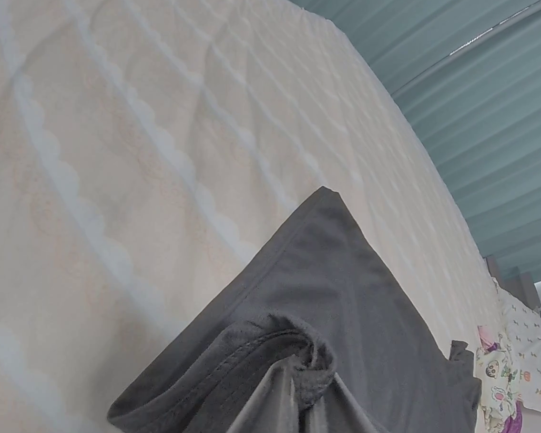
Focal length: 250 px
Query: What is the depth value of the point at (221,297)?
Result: 161 millimetres
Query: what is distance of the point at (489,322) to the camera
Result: 649 millimetres
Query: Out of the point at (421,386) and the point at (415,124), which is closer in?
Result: the point at (421,386)
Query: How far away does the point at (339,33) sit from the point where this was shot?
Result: 921 millimetres
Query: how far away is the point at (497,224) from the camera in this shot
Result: 1215 millimetres
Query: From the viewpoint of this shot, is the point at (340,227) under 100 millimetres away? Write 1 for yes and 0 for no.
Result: 0
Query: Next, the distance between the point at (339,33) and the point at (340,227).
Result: 1067 millimetres
